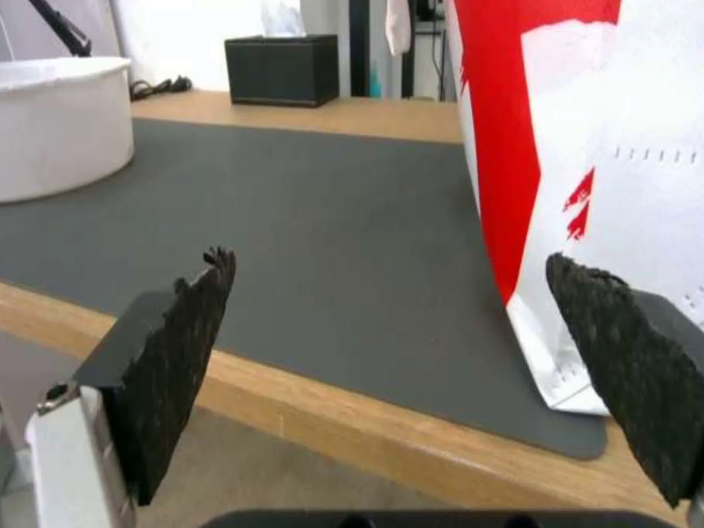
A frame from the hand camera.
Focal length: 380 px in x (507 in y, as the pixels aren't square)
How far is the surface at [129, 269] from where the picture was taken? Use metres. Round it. 0.32 metres from the camera.
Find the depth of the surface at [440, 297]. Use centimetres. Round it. Estimated at 27 centimetres.
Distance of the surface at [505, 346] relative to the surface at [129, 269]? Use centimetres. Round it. ~30 centimetres
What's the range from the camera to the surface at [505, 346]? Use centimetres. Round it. Roughly 23 centimetres.
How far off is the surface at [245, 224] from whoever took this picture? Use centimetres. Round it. Roughly 37 centimetres from the viewpoint.
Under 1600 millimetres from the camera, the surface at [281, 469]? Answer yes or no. Yes.
